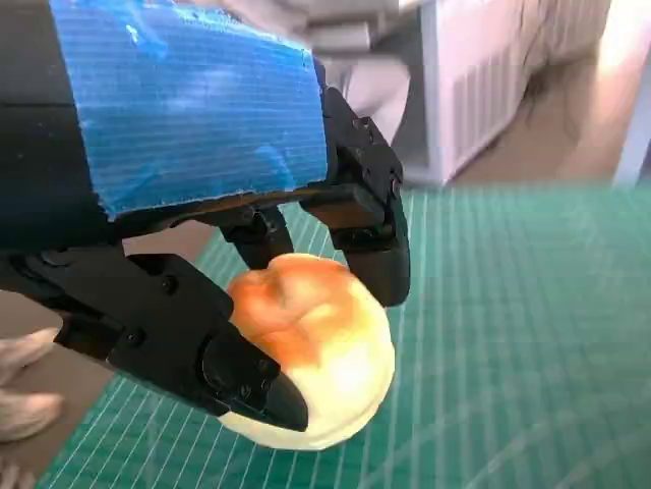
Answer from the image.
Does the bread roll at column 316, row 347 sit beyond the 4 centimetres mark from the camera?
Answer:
yes
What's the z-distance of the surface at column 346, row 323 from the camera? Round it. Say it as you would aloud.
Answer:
eleven centimetres
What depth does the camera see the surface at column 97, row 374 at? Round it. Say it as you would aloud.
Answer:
eighty-five centimetres
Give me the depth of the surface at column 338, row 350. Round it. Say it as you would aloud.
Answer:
eleven centimetres
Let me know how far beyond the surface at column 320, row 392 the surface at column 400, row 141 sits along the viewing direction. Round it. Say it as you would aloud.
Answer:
ninety centimetres
